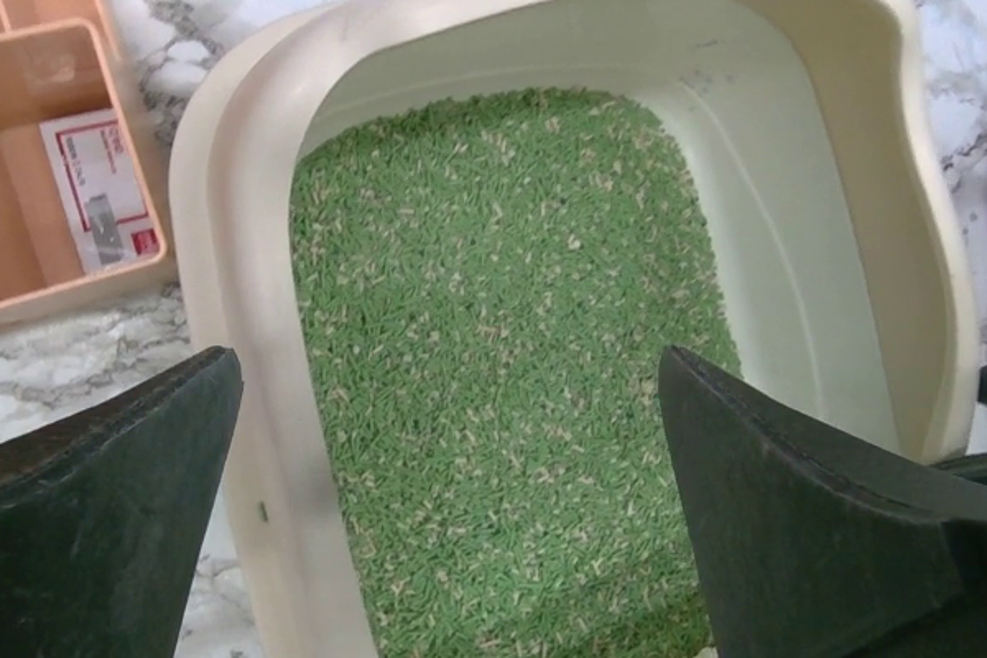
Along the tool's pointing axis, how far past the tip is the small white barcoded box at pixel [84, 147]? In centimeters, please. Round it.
Roughly 15cm
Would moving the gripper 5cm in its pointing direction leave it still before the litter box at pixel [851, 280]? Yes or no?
Yes
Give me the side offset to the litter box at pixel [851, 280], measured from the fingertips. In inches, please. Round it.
Right by 7in
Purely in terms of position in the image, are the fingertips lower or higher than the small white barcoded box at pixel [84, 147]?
Lower
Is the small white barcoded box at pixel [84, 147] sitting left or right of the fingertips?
Left
